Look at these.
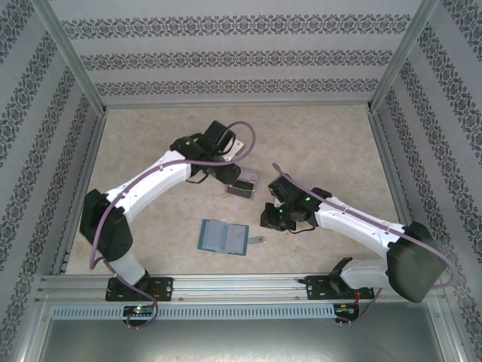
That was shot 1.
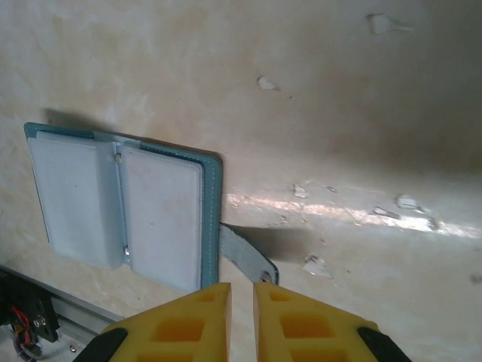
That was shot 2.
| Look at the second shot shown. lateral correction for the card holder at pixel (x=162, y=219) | left |
